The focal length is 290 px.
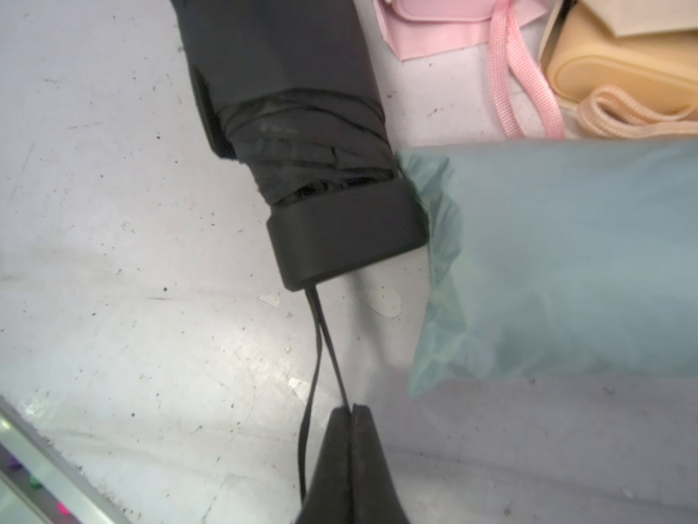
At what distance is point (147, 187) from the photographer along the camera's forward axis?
0.438 feet

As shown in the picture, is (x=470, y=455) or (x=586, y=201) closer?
(x=586, y=201)

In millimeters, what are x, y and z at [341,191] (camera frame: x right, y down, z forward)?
(-2, -21, 92)

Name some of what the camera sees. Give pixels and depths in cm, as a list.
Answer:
- mint green sleeve (592, 254): 8.1 cm
- black umbrella (342, 226): 9.1 cm

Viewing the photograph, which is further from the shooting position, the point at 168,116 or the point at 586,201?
the point at 168,116

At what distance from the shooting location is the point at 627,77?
10.0 cm

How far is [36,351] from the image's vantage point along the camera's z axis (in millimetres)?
130

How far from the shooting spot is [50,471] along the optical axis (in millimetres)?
125

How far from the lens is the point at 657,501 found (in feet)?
0.346

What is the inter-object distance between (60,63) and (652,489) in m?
0.305

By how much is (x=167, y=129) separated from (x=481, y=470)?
0.189 meters

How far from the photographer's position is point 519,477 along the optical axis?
4.32 inches

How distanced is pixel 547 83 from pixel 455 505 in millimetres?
158

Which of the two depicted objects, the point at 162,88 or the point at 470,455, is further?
the point at 162,88

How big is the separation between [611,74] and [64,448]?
0.832ft

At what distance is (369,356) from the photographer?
0.118 m

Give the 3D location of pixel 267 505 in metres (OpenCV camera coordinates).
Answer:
(-0.032, 0.089, 0.116)

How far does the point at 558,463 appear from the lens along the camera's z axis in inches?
4.30
